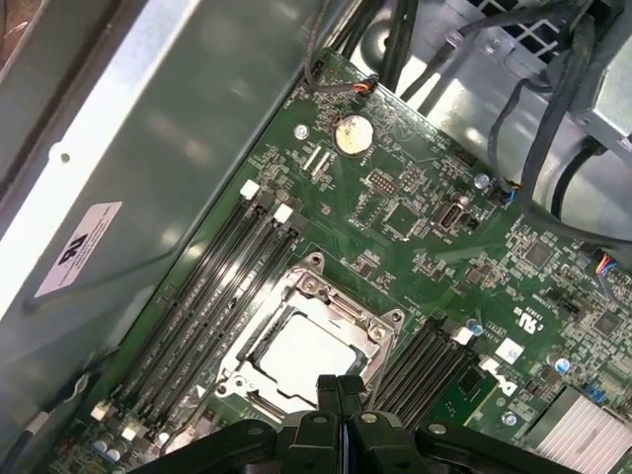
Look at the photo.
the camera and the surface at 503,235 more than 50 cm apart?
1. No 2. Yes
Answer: 1.
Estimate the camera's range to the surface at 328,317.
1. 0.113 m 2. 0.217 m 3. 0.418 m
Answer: 2.
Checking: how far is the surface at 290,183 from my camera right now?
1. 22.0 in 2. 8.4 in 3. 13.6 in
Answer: 2.
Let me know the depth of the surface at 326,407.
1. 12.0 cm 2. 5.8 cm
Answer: 1.
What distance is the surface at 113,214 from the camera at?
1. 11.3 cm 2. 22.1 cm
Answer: 1.
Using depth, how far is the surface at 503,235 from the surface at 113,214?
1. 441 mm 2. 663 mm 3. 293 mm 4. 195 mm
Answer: 4.
